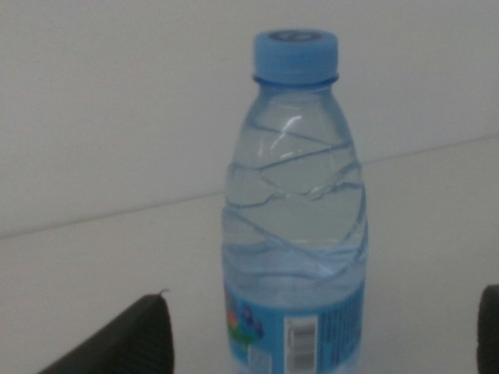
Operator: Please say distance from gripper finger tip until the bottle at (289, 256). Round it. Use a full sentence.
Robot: The separation between the fingertips and the bottle at (289, 256) measures 0.08 m.
